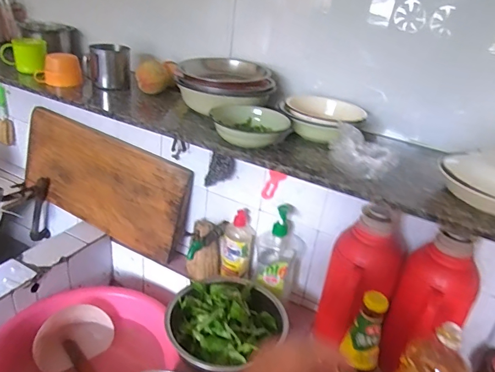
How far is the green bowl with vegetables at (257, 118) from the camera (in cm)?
74.1
